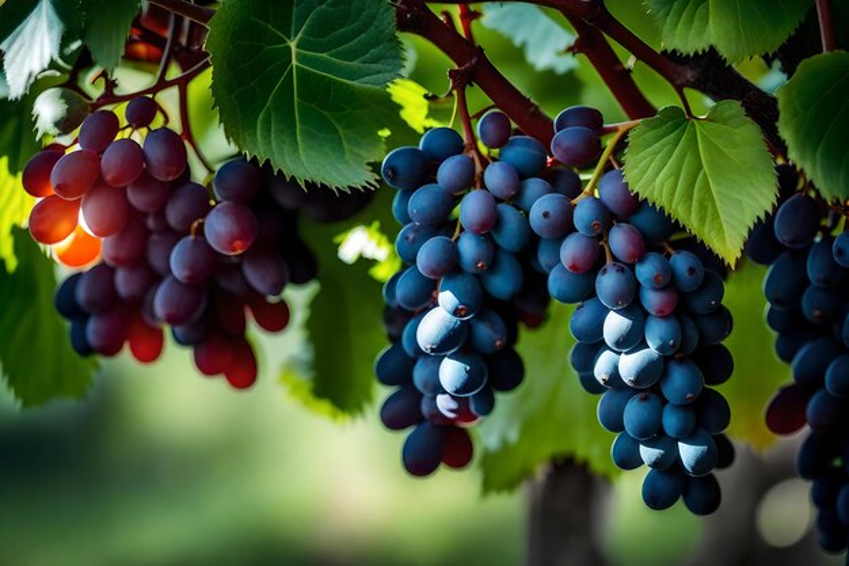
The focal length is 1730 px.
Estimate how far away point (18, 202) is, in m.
0.792
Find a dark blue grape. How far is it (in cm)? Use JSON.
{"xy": [787, 280], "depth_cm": 70.4}
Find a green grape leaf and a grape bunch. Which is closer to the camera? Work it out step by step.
Green grape leaf: pixel (342, 315), depth ≈ 86.4 cm
Grape bunch: pixel (640, 323), depth ≈ 64.9 cm
Compare the depths: 64.9 < 86.4
Closer: grape bunch
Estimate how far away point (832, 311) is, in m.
0.700
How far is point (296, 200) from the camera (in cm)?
74.9
